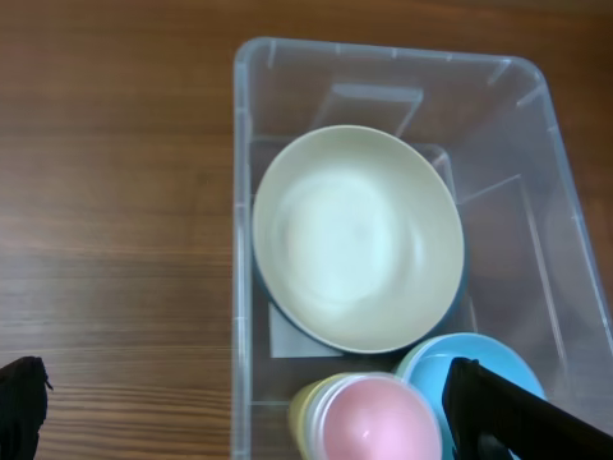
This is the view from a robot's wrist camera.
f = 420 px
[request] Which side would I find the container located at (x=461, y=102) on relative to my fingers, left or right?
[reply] It's right for the container located at (x=461, y=102).
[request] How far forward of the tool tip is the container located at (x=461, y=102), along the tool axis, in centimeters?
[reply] Looks like 34.5 centimeters.
